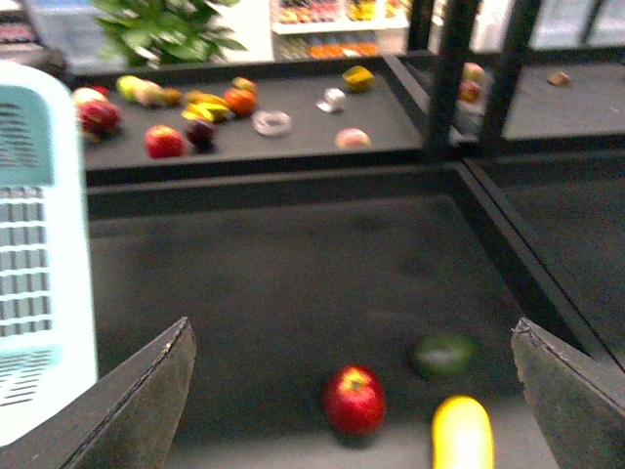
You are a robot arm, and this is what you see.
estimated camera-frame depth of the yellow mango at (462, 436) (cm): 42.7
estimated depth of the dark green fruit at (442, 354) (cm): 50.3
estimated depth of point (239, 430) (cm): 48.3
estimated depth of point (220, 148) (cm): 105.1
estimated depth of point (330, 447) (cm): 46.6
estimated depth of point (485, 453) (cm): 42.1
